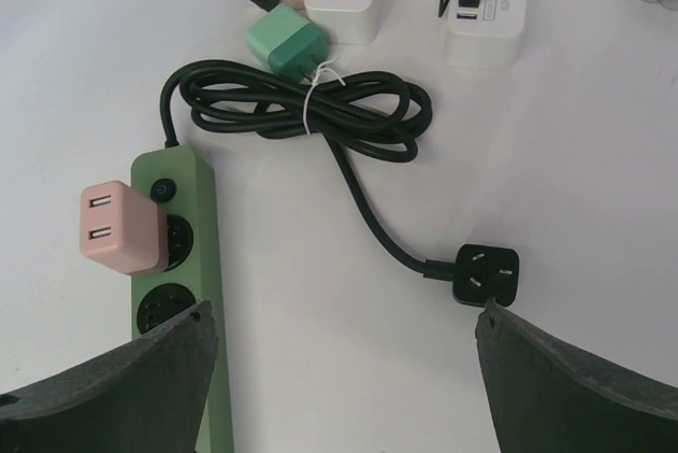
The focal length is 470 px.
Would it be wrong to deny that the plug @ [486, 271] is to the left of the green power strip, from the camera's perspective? no
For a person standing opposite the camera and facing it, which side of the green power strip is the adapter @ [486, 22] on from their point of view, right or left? left
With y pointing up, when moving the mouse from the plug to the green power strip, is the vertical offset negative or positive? positive
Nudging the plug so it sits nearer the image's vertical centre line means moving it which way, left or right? left
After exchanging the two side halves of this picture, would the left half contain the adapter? yes
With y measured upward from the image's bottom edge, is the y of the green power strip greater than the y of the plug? yes
